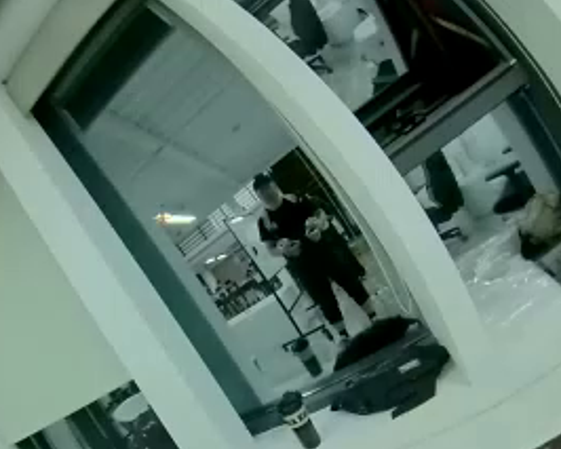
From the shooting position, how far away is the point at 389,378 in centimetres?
92.6

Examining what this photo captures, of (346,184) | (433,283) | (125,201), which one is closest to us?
(433,283)

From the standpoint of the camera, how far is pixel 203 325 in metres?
1.33

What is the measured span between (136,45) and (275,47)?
976 mm

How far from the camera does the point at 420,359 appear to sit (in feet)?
3.06

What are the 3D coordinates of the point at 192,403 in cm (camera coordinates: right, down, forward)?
(-25.0, 58.0, 90.7)

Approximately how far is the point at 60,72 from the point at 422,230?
5.468 feet

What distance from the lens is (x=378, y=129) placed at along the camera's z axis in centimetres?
180.0

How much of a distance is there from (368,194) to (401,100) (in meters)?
1.12

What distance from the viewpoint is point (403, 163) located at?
1115 mm

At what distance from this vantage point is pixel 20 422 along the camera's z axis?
113.8cm

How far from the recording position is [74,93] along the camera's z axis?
1.46 m

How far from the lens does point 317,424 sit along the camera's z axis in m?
1.00

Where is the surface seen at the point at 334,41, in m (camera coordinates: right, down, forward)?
(0.809, -2.330, 4.264)

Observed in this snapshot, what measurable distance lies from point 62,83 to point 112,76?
27.2 centimetres

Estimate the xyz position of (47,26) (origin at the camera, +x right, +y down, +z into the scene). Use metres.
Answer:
(-0.885, -0.950, 1.096)

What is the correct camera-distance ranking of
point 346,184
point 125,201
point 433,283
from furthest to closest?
point 125,201 → point 346,184 → point 433,283

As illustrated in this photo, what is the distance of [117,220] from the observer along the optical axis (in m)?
1.37

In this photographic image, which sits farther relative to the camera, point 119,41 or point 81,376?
point 119,41

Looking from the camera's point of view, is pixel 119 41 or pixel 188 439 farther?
pixel 119 41

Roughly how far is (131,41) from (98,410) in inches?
78.62

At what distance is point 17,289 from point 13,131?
0.76m

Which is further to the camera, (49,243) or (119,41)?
(119,41)
